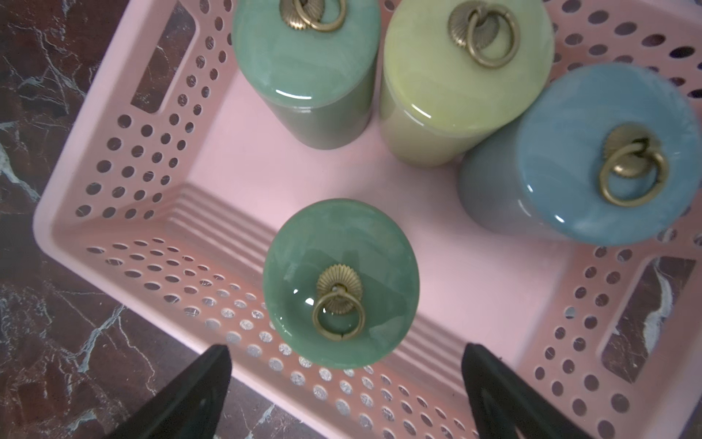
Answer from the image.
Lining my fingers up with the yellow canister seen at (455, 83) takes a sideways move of 5.0 centimetres right.
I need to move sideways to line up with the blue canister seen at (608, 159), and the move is 10.9 centimetres right.
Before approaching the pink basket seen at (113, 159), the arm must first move 15.1 centimetres left and 4.7 centimetres up.
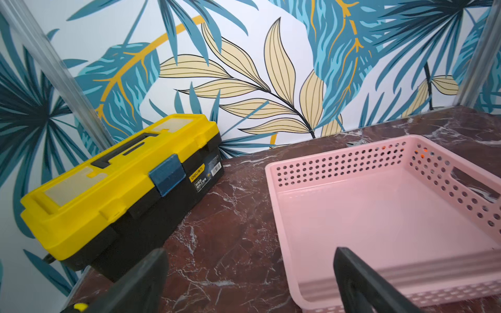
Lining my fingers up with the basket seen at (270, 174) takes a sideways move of 4.3 centimetres right.
